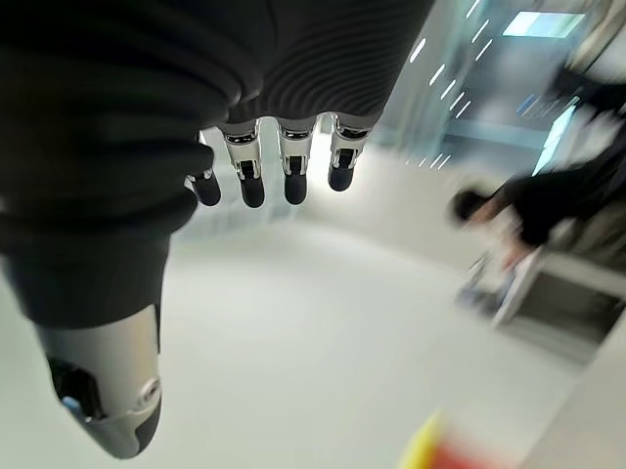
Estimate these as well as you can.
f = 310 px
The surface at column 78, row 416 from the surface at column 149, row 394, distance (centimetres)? Around 1.4 centimetres
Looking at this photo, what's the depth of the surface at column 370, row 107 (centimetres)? Around 10.5 centimetres
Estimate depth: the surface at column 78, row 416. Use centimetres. Around 6.5 centimetres
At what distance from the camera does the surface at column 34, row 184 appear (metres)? Around 0.046 metres
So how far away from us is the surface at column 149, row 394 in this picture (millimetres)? Around 73 millimetres
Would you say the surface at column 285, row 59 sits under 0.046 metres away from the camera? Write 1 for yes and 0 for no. 0
